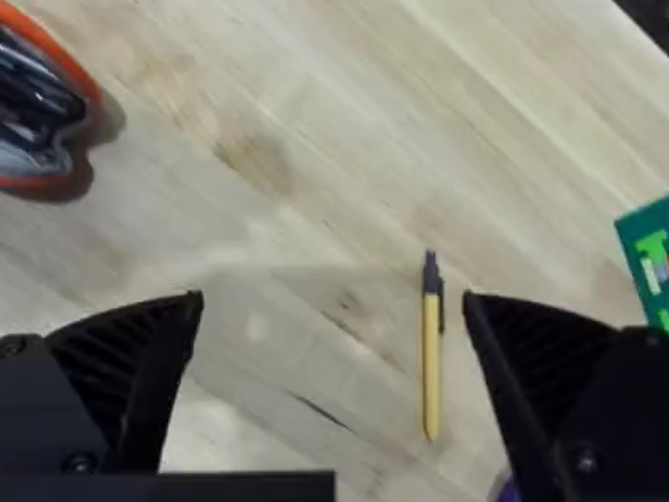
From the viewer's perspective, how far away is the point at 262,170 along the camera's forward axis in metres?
0.418

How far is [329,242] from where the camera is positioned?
0.431 meters

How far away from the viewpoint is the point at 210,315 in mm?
408

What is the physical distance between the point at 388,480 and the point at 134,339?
0.336 meters

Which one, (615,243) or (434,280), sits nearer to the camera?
(434,280)

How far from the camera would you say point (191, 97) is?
1.331 feet

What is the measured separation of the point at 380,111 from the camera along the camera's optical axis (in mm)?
442

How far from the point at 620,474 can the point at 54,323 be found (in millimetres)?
363

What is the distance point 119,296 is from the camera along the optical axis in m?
0.392

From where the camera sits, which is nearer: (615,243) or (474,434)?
(474,434)

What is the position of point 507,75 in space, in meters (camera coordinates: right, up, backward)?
(0.139, 0.142, -0.471)

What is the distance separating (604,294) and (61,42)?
1.505ft

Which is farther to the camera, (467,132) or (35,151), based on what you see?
(467,132)

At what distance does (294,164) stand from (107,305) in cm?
16.3

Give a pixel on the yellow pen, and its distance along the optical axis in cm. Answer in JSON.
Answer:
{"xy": [431, 364], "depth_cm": 44.3}

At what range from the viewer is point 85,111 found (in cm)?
35.2

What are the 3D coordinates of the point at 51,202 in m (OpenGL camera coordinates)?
(-0.187, 0.032, -0.382)

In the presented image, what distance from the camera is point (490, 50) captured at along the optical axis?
467 millimetres
